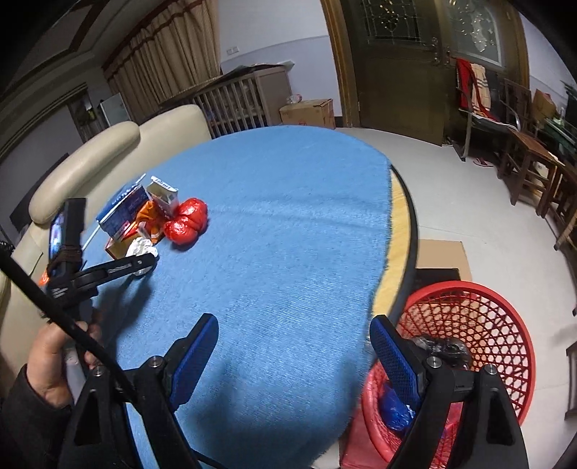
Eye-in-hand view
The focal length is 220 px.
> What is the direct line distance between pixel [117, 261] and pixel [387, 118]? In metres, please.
roughly 2.516 metres
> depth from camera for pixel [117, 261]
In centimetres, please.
roughly 18.4 centimetres
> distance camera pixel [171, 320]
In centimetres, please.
roughly 21.5 centimetres
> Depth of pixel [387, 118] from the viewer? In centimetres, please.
roughly 187.1 centimetres
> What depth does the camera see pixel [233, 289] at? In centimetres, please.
roughly 22.8 centimetres
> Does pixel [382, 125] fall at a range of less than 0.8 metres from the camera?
no
